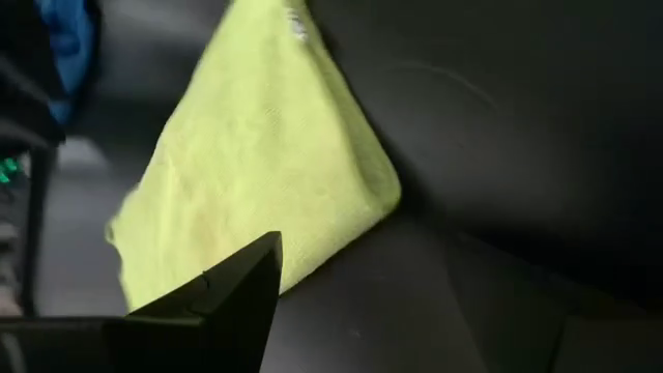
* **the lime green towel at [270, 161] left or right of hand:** left
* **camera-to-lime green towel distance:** 18cm
